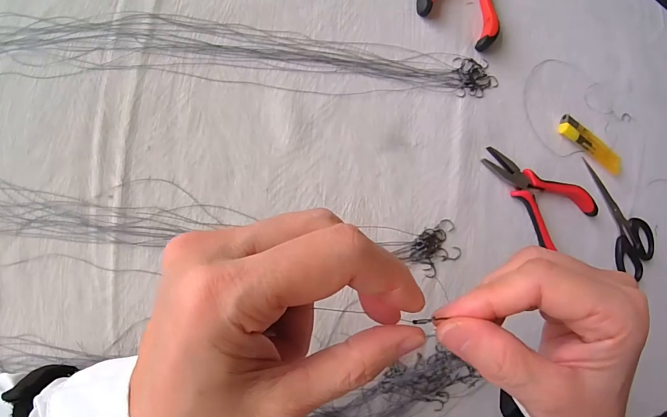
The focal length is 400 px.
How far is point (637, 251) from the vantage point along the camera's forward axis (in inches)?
12.33

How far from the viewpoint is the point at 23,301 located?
213 mm

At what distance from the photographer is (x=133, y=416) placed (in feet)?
0.370

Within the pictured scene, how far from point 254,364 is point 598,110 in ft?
1.244

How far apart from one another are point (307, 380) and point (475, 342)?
5.9 cm

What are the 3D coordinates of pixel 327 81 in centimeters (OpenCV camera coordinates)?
(-0.5, -8.8, 26.5)

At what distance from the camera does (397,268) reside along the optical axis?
11.9 cm

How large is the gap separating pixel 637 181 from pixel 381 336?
14.52 inches

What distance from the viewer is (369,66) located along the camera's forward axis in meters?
0.271

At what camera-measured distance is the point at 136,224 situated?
0.234 metres

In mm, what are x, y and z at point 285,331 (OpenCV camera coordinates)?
(-18, 45, 142)

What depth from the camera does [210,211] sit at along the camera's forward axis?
243 millimetres

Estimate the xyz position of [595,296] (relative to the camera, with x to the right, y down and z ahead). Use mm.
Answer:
(91, 27, 114)

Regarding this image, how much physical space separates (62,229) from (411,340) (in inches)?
9.20

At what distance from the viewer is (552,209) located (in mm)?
297

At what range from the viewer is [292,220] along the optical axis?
127mm
